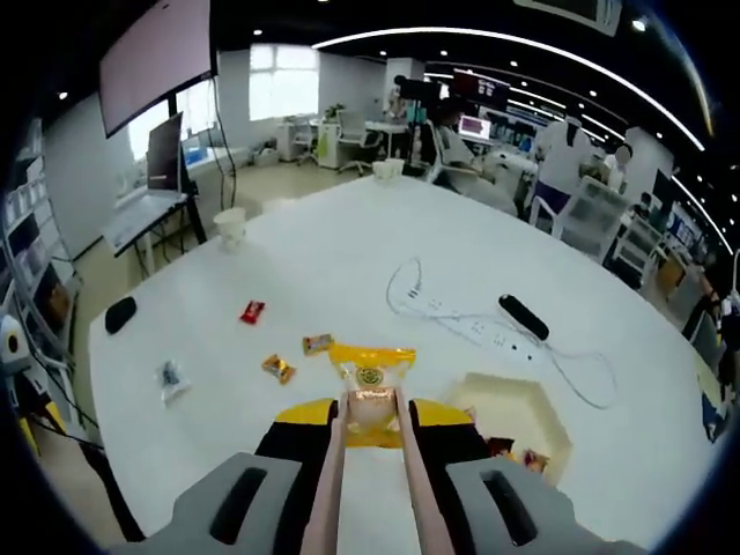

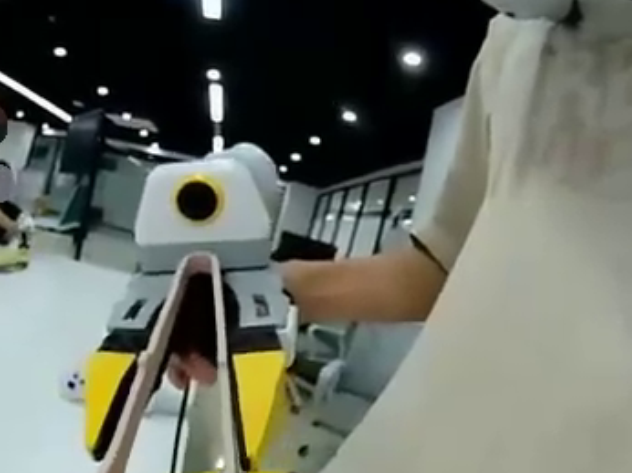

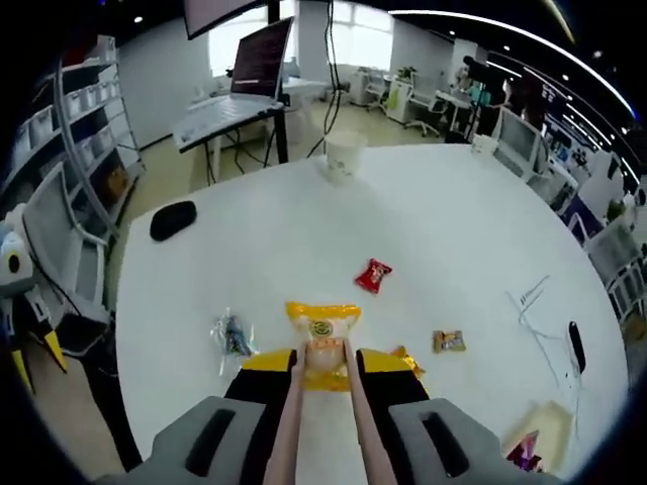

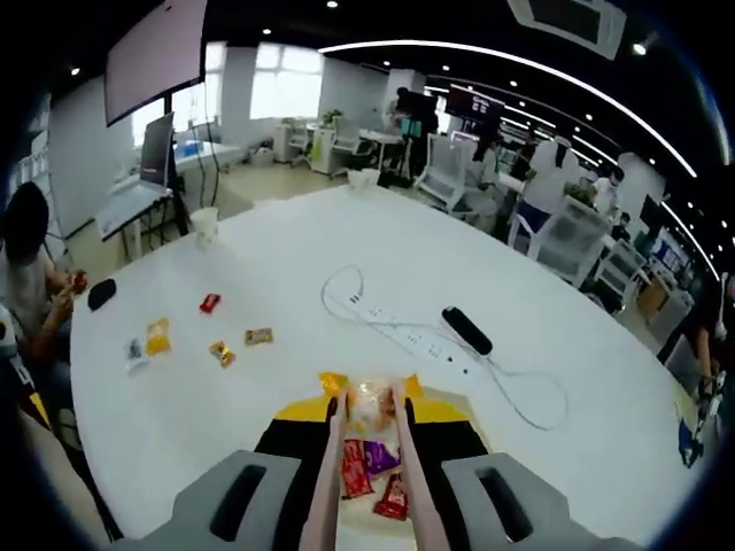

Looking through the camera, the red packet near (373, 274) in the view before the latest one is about 25.3 centimetres away.
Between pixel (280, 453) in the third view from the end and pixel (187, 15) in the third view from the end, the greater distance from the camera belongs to pixel (187, 15) in the third view from the end.
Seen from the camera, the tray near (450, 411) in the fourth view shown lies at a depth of 8.4 centimetres.
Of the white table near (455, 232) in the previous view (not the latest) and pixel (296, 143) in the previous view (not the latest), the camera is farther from pixel (296, 143) in the previous view (not the latest).
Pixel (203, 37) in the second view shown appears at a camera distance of 336.1 centimetres.
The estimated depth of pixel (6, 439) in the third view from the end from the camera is 34.7 centimetres.
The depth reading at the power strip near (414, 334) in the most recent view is 40.4 centimetres.
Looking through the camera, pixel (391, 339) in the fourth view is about 38.9 centimetres away.
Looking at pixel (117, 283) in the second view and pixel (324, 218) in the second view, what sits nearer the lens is pixel (117, 283) in the second view.
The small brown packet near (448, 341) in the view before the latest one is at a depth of 20.1 centimetres.
